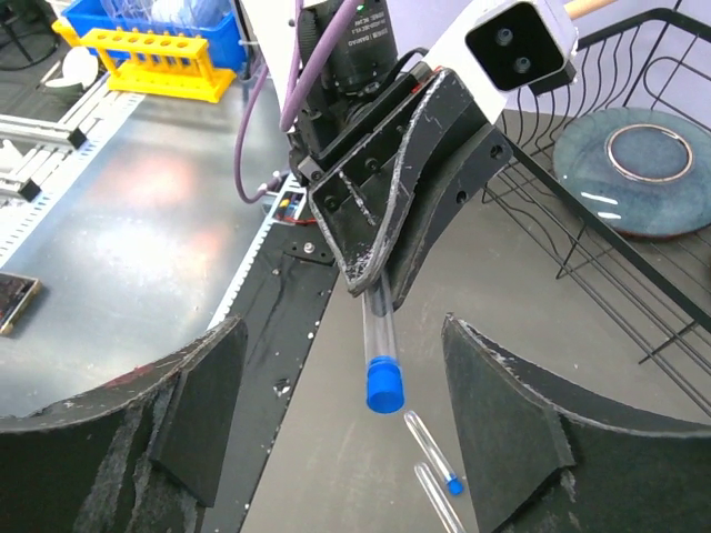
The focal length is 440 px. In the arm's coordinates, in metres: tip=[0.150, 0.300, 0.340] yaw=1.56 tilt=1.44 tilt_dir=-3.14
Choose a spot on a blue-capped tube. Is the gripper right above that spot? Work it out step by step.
Blue-capped tube: pixel (383, 374)
Spot straight below the gripper: (371, 470)
Gap right in the picture ~ 0.013 m
Gap up in the picture ~ -0.014 m (as if seen from straight overhead; perspective puts the point's pixel above the landing spot)
Picture right, in the arm's axes = (cos(yaw), sin(yaw)) = (cos(1.56), sin(1.56)) = (0.011, 1.000)
Picture up, in the arm's axes = (-sin(yaw), cos(yaw)) = (-1.000, 0.011)
Move = gap right * picture right + gap up * picture up = 0.013 * (0.011, 1.000) + (-0.014) * (-1.000, 0.011) = (0.014, 0.013) m
New position = tip + move = (0.150, 0.300) + (0.014, 0.013) = (0.164, 0.313) m
Distance to move = sqrt(0.014**2 + 0.013**2) = 0.019 m
Lined up (within 0.02 m)? 0.019 < 0.02, so yes
